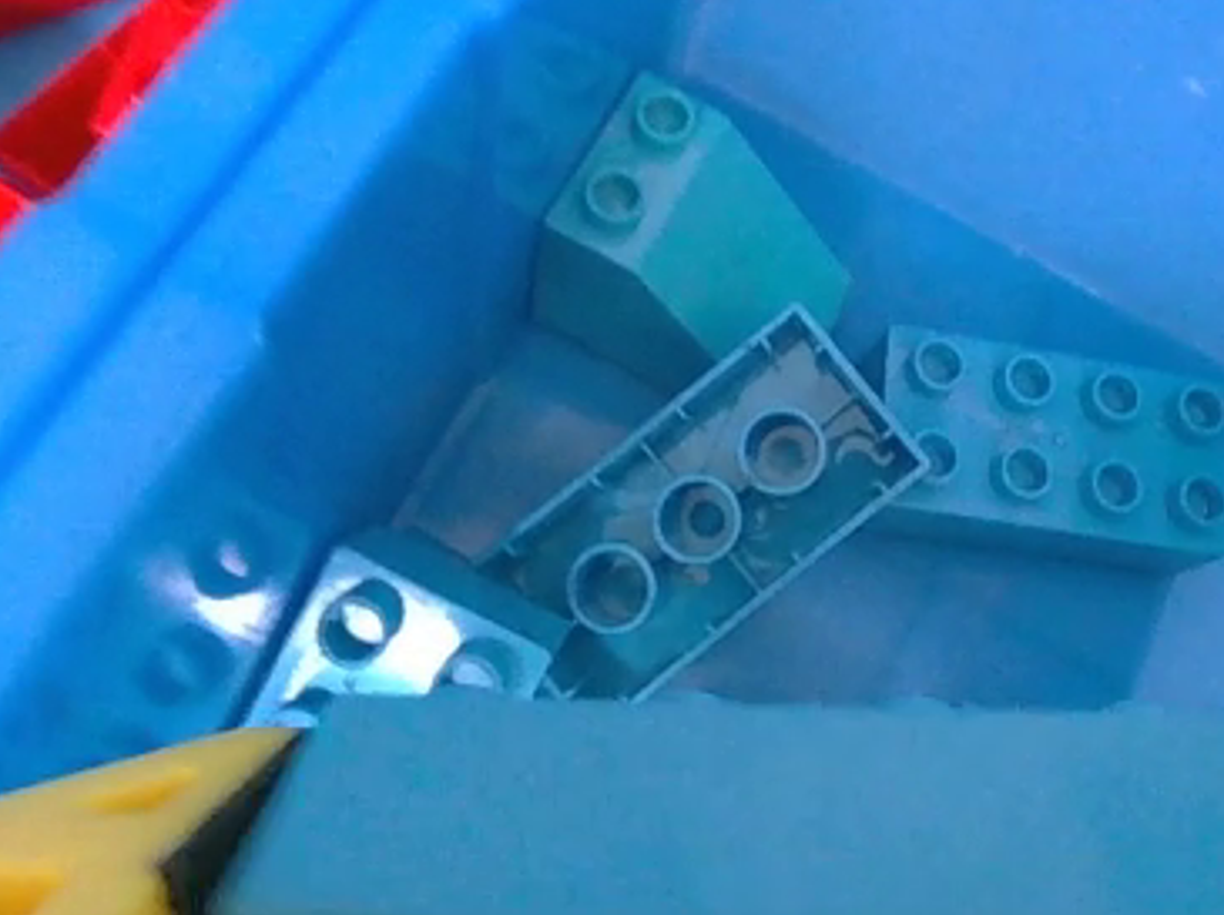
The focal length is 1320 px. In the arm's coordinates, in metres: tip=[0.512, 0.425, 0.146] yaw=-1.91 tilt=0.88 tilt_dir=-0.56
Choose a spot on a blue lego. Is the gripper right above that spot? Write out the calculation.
Blue lego: at (732, 913)
Spot straight below the gripper: (800, 796)
Error right in the picture ≈ -0.010 m
Error up in the picture ≈ -0.007 m
Picture right, in the arm's axes = (cos(yaw), sin(yaw)) = (cos(-1.91), sin(-1.91)) = (-0.333, -0.943)
Picture up, in the arm's axes = (-sin(yaw), cos(yaw)) = (0.943, -0.333)
Move = error right * picture right + error up * picture up = -0.010 * (-0.333, -0.943) + (-0.007) * (0.943, -0.333) = (-0.003, 0.012) m
New position = tip + move = (0.512, 0.425) + (-0.003, 0.012) = (0.509, 0.437) m
Length of the move = sqrt((-0.003)^2 + 0.012^2) = 0.012 m
Lined up (within 0.02 m)? 0.012 < 0.02, so yes
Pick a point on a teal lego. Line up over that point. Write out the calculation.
Teal lego: at (679, 242)
Spot straight below the gripper: (800, 796)
Error right in the picture ≈ 0.003 m
Error up in the picture ≈ 0.085 m
Picture right, in the arm's axes = (cos(yaw), sin(yaw)) = (cos(-1.91), sin(-1.91)) = (-0.333, -0.943)
Picture up, in the arm's axes = (-sin(yaw), cos(yaw)) = (0.943, -0.333)
Move = error right * picture right + error up * picture up = 0.003 * (-0.333, -0.943) + 0.085 * (0.943, -0.333) = (0.079, -0.031) m
New position = tip + move = (0.512, 0.425) + (0.079, -0.031) = (0.591, 0.394) m
Length of the move = sqrt(0.079^2 + (-0.031)^2) = 0.085 m
Lined up before moving (within 0.02 m)? 0.085 >= 0.02, so no
